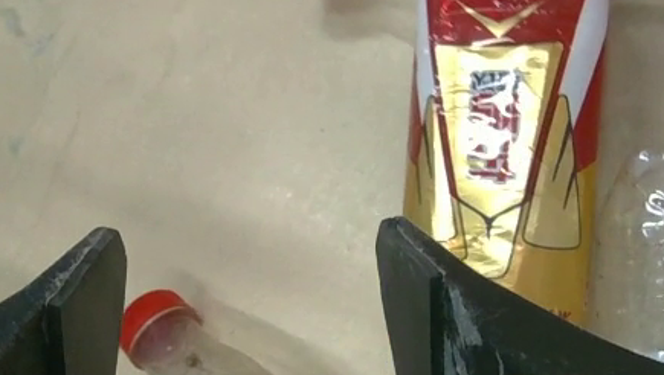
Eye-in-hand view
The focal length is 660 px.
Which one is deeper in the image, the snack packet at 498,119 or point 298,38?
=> point 298,38
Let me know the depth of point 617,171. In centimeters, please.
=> ~30.5 cm
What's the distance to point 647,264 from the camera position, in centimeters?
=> ~28.2 cm
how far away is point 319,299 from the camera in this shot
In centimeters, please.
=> ~33.4 cm
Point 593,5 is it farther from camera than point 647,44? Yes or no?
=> no
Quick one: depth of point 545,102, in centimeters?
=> ~26.4 cm
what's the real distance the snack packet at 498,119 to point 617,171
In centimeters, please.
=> ~7.4 cm
